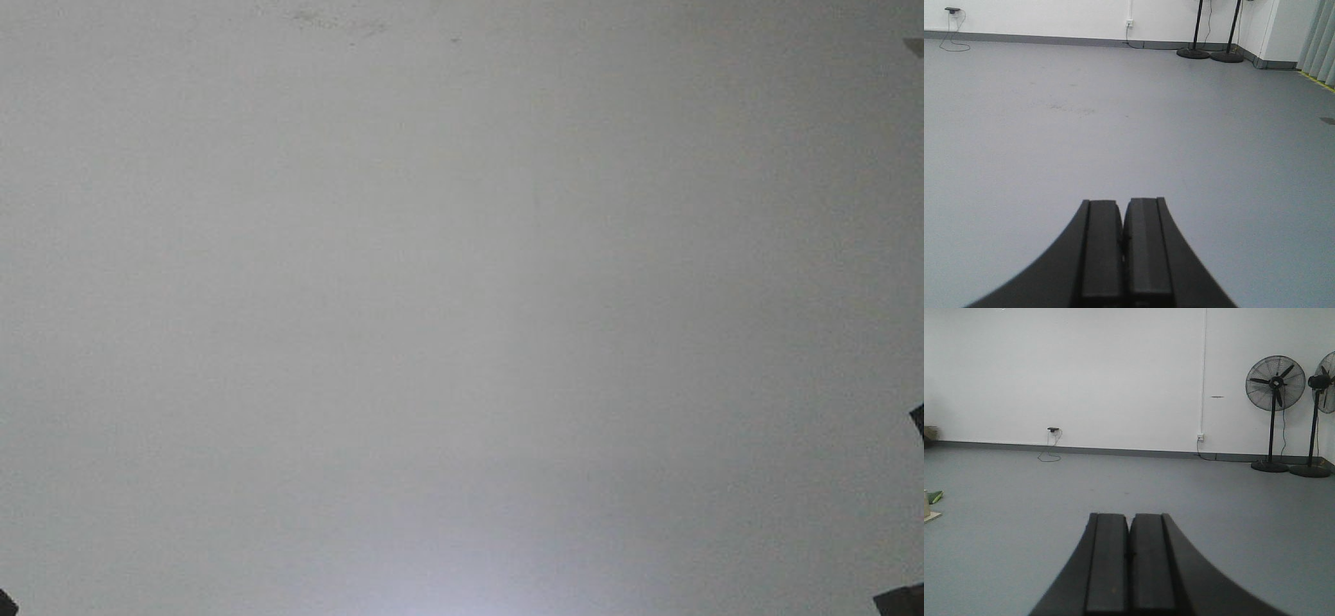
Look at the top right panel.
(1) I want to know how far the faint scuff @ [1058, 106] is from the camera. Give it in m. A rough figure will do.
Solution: 2.35 m
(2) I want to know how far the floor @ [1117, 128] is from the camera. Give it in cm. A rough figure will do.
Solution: 208 cm
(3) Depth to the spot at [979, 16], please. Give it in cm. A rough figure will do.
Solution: 377 cm
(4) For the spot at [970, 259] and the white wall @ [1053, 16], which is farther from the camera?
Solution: the white wall @ [1053, 16]
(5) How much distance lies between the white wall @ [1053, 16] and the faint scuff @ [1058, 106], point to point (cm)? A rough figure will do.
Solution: 195 cm
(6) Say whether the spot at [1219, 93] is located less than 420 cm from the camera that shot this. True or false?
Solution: true
